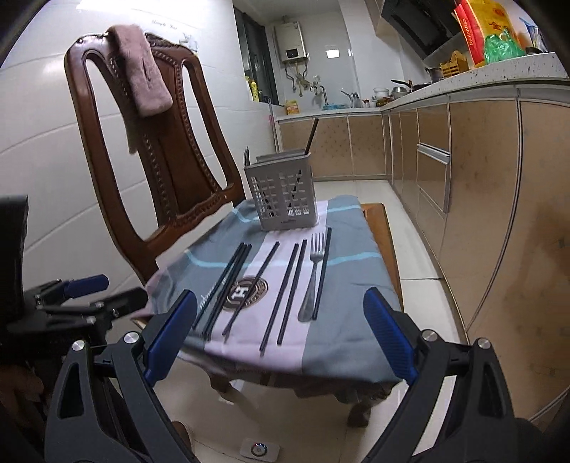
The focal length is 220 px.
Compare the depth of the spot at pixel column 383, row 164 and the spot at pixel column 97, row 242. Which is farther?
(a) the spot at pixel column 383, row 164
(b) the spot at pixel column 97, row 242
(a)
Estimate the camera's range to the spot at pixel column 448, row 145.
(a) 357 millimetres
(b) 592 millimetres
(b)
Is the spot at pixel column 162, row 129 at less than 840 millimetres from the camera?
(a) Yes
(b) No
(a)
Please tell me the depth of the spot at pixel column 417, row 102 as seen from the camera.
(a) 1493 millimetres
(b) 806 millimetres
(b)
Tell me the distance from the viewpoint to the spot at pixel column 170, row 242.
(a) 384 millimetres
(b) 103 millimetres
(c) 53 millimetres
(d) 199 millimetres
(a)
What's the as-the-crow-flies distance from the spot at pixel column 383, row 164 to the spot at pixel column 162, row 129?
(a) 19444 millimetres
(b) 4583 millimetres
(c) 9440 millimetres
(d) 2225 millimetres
(d)
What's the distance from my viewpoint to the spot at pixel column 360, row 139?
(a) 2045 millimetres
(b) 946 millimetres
(a)
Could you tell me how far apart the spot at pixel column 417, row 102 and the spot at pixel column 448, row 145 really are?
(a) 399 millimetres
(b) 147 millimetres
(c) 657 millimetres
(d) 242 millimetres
(a)
